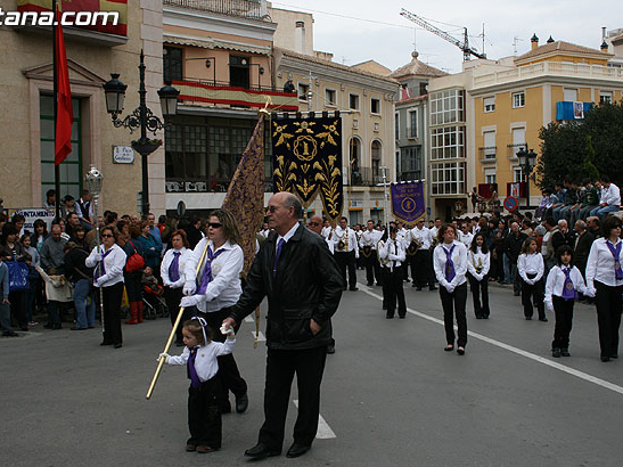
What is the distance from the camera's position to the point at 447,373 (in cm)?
842

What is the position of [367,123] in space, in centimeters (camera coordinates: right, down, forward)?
(382, -751, 4899)

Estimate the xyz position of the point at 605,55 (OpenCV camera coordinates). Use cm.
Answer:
(2423, -1470, 5899)

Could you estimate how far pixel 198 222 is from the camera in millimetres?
13595

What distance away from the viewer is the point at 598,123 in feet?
151

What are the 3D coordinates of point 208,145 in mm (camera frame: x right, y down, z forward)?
(-5074, -4369, 35535)

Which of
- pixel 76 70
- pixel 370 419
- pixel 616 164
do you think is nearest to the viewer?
pixel 370 419

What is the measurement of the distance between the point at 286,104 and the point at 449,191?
26679mm

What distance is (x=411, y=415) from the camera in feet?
21.4

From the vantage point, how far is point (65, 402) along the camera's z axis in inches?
284

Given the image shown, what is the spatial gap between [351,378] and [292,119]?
699 centimetres

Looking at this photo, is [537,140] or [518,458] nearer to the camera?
[518,458]

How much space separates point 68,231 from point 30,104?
600cm

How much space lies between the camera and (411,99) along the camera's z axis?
6348 centimetres

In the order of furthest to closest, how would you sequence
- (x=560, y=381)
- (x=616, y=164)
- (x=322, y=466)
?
1. (x=616, y=164)
2. (x=560, y=381)
3. (x=322, y=466)

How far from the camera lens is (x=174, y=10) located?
111 feet

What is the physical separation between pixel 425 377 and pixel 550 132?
43.6 metres

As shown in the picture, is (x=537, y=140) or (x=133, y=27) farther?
(x=537, y=140)

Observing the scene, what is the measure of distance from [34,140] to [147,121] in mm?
4798

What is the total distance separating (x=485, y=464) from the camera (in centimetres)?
515

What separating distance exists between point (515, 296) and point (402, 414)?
38.4 feet

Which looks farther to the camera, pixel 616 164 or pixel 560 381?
pixel 616 164

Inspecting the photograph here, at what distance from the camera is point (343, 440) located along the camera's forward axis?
582cm
